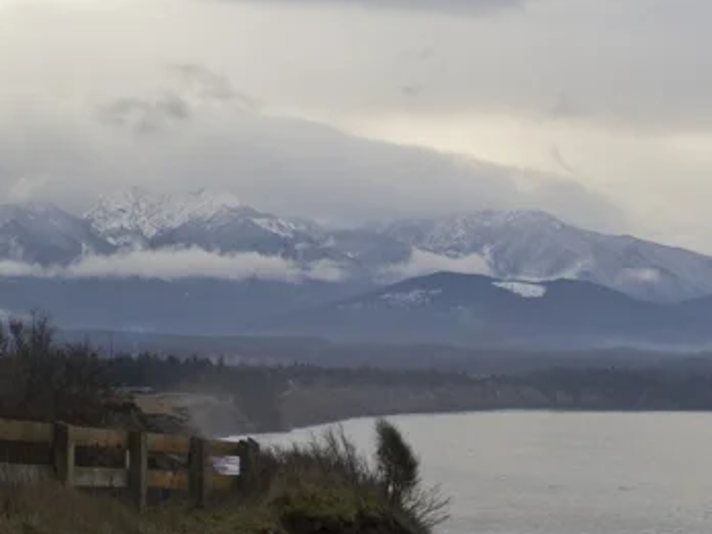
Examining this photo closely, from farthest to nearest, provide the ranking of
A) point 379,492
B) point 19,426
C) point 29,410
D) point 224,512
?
point 379,492 > point 29,410 > point 224,512 > point 19,426

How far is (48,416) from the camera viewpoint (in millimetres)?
30233

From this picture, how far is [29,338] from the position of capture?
163 ft

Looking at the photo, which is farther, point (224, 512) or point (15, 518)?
point (224, 512)

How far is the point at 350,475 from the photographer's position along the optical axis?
3601 cm

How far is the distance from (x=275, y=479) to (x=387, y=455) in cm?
978

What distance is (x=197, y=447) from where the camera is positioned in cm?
2548

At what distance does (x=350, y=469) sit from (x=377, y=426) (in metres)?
5.12

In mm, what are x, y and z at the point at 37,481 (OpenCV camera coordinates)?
(-2842, 1919, 20073)

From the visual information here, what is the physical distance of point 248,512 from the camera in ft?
84.8

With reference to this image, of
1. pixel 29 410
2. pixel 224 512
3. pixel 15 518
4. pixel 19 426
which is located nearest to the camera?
pixel 15 518

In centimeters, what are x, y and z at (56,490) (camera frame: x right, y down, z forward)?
(-262, 195, 1967)

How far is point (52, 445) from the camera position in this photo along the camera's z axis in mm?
21978

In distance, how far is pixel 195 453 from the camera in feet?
84.1

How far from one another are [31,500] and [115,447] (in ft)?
15.6

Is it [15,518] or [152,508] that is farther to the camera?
[152,508]

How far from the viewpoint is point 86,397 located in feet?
111

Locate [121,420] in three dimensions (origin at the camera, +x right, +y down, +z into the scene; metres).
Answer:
(-3.48, 2.28, 33.38)

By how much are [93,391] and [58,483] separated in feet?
50.8

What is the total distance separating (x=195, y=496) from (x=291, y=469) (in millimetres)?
6573

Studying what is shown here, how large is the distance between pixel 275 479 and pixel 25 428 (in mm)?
8733

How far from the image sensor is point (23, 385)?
35781mm
